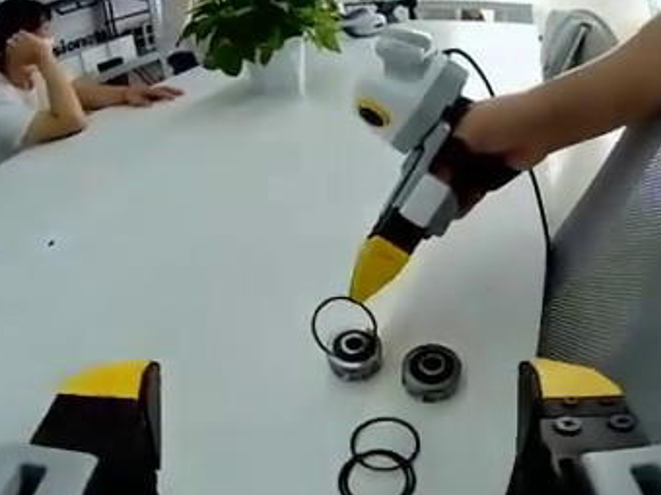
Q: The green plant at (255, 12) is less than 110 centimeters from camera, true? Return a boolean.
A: True
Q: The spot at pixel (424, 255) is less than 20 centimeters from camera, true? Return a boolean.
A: False
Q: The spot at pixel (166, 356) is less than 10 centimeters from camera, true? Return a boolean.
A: False
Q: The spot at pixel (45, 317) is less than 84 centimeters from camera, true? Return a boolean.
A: True
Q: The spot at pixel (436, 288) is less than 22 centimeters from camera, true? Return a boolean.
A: False
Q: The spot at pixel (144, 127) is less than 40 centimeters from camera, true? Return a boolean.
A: False
